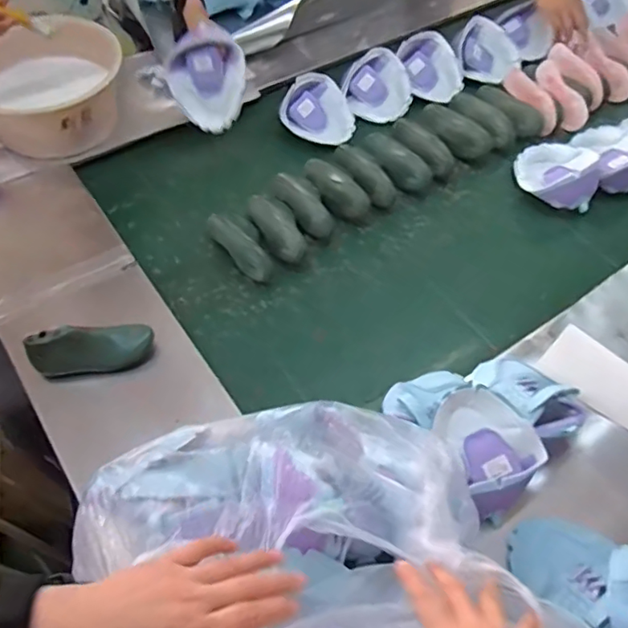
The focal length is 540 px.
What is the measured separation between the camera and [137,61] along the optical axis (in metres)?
1.281

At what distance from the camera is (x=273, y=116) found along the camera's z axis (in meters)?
1.213

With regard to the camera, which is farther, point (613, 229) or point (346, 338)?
point (613, 229)

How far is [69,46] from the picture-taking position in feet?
3.493

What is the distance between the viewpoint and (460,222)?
3.467 ft

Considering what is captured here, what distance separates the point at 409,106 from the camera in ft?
3.911

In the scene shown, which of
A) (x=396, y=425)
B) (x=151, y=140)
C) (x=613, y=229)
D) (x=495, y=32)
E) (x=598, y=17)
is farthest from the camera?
(x=598, y=17)

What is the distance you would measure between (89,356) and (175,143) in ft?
1.794

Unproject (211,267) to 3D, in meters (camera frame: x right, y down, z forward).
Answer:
(-0.182, -0.079, 0.959)

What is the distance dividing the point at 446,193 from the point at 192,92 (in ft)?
1.727

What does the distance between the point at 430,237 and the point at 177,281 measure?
47.3 cm

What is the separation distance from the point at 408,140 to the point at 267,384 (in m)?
0.621

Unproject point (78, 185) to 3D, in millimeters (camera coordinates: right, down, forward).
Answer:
(-453, -242, 1053)

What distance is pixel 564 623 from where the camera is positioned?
1.846 ft

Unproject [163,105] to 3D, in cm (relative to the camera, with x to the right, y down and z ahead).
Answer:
(-31.8, -43.1, 117.5)

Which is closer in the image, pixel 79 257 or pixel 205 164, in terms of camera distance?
pixel 79 257

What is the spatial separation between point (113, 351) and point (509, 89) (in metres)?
1.016

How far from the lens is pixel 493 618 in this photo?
1.285 feet

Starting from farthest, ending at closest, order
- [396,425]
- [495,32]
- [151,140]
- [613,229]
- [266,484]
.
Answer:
1. [495,32]
2. [151,140]
3. [613,229]
4. [396,425]
5. [266,484]

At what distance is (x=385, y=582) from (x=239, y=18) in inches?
52.86

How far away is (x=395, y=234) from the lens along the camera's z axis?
1.028 m

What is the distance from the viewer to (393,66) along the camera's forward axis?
123.3cm
